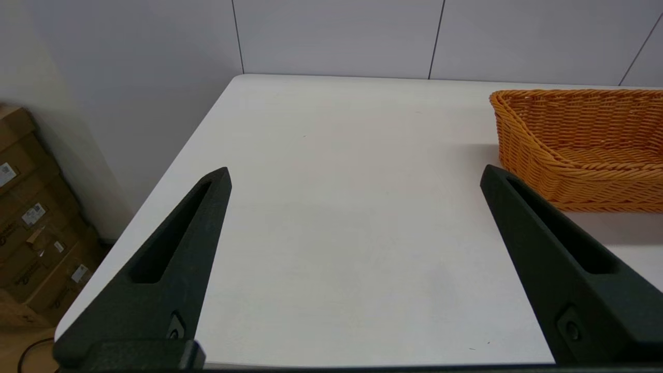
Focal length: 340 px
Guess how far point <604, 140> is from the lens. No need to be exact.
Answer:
Seen from the camera, point <604, 140> lies at a depth of 51 centimeters.
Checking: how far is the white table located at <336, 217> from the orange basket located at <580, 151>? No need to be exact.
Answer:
Going straight from the white table located at <336, 217> to the orange basket located at <580, 151> covers 41 centimeters.
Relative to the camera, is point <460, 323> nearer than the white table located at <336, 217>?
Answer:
Yep
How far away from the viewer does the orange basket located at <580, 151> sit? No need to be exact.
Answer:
The range from the camera to the orange basket located at <580, 151> is 51 centimeters.
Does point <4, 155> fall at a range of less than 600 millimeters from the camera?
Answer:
Nope
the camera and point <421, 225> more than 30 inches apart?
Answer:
Nope
